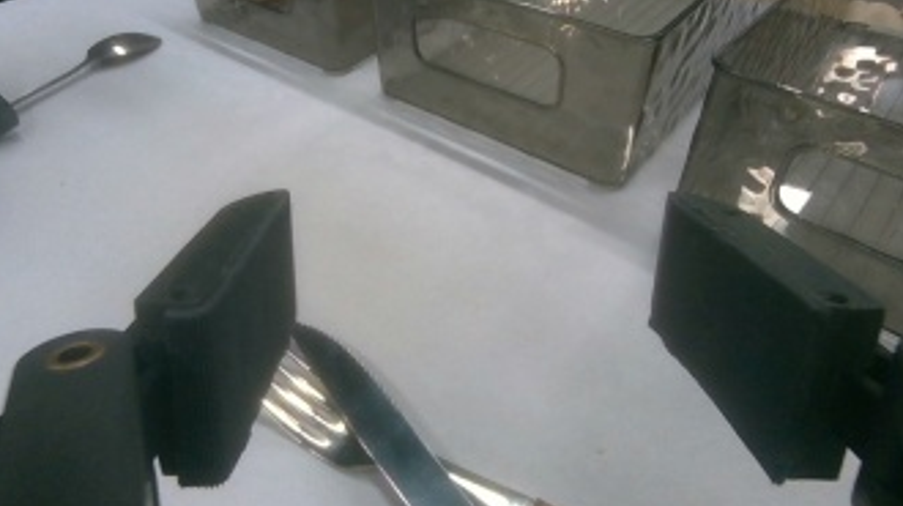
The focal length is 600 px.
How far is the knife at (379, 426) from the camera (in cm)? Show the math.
Real span ≈ 1.4 cm
Endpoints: (361, 441), (397, 412)
Apparent span = √((397 - 361)² + (441 - 412)²) = 46 px
Distance from the camera = focal length × real span / apparent span = 600 × 1.4 / 46 = 18.3 cm
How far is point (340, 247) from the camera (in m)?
0.254
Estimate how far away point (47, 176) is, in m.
0.300
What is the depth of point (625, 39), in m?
0.225
